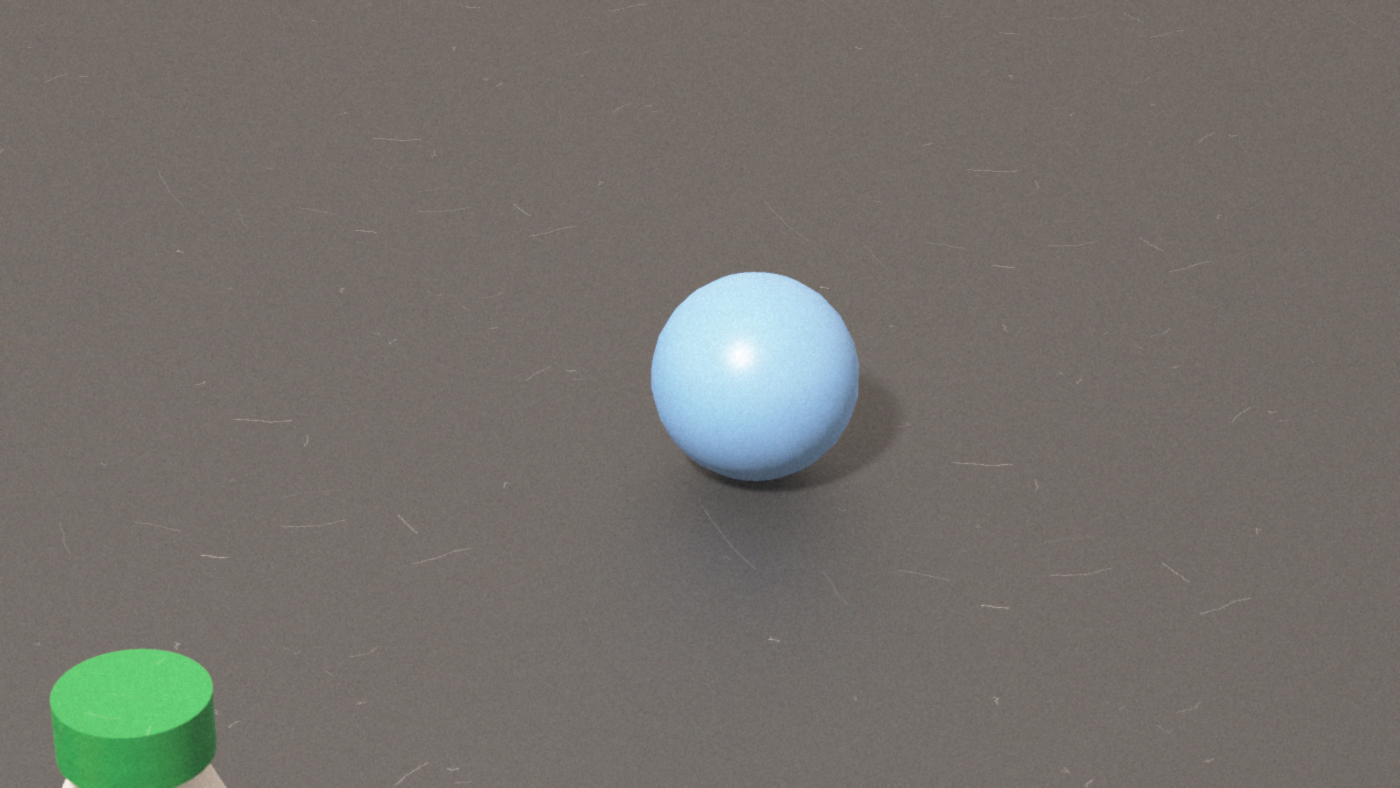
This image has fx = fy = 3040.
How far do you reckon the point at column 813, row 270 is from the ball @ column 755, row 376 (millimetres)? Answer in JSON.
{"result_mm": 187}
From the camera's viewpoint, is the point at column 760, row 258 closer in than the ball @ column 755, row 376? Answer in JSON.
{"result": false}
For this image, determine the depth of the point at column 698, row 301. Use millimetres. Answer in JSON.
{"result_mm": 961}
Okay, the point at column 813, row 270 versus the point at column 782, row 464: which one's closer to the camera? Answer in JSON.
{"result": "point at column 782, row 464"}
